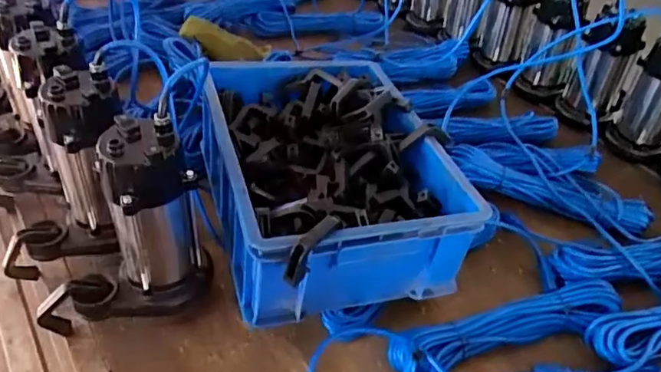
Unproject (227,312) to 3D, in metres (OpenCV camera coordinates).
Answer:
(-0.143, 0.175, 0.768)

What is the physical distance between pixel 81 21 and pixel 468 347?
3.766 feet

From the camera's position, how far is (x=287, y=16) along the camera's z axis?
4.643ft

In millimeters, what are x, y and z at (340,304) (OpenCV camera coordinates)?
(12, 152, 711)

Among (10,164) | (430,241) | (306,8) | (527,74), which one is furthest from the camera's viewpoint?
(306,8)

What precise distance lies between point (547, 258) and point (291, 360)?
16.50 inches

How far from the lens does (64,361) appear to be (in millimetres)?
687

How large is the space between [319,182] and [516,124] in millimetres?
556

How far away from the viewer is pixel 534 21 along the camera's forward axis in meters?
1.235

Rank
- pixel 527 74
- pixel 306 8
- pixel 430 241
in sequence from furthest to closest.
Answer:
1. pixel 306 8
2. pixel 527 74
3. pixel 430 241

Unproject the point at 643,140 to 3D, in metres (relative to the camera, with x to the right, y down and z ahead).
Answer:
(0.628, -0.091, 1.107)

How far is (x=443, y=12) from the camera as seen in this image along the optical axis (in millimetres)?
1484

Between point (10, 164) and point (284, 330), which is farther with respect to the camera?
point (10, 164)

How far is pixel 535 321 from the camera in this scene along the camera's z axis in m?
0.759

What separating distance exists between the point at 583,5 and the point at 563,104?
0.700ft

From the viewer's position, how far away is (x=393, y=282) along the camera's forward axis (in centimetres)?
70.5

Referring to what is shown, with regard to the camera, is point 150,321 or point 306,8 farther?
point 306,8

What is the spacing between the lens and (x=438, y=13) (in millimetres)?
1502

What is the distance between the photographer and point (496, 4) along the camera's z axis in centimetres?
128.9

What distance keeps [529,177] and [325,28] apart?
69.8 cm

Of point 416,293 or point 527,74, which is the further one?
point 527,74

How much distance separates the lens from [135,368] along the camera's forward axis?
0.692m

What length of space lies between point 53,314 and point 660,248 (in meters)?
0.895
